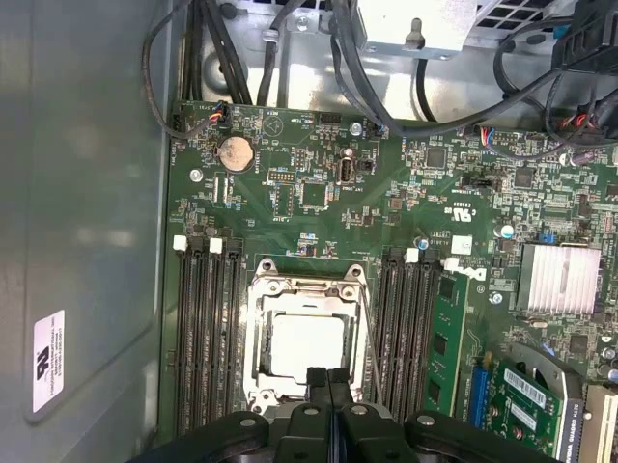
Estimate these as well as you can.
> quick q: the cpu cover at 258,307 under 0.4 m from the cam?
yes
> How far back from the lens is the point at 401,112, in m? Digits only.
0.25
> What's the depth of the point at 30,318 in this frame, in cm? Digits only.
12
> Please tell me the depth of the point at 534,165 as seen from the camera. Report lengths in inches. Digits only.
10
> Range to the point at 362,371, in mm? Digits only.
246
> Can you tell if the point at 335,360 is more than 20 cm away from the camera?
yes
